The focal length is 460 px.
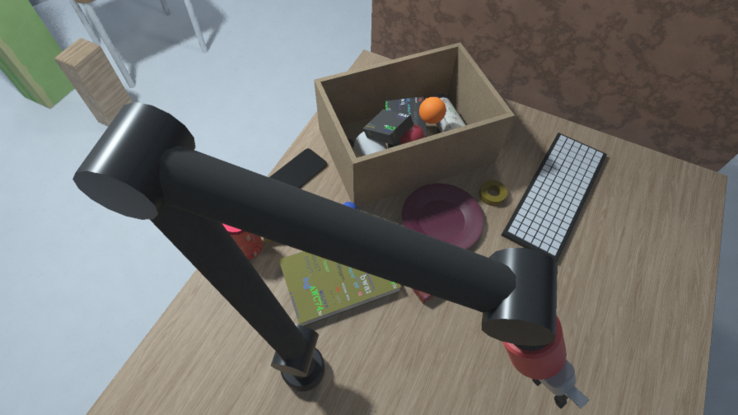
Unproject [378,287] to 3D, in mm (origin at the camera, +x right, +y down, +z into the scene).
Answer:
(20, 166, 953)

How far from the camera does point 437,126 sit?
1.181 m

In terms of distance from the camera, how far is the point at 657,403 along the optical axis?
0.867 m

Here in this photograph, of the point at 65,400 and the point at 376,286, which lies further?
the point at 65,400

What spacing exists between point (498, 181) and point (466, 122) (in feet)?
0.668

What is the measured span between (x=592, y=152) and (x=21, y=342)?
1832 mm

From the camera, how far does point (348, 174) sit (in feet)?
3.340

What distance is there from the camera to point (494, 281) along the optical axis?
39.0 centimetres

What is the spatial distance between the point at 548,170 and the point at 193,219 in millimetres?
943

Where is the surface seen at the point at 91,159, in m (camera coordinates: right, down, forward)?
(-0.196, -0.034, 0.326)

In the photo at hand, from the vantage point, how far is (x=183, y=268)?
65.43 inches

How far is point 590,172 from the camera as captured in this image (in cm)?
113.0

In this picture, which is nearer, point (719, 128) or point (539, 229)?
point (539, 229)

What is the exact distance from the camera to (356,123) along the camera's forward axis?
47.96 inches

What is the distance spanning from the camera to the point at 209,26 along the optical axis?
2.374 m

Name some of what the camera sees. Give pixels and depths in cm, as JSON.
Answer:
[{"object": "book", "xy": [329, 286], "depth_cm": 95.2}, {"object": "keyboard", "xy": [554, 197], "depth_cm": 109.3}, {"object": "phone", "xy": [301, 169], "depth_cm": 113.0}]

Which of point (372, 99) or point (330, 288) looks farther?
point (372, 99)

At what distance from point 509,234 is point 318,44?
1.655m
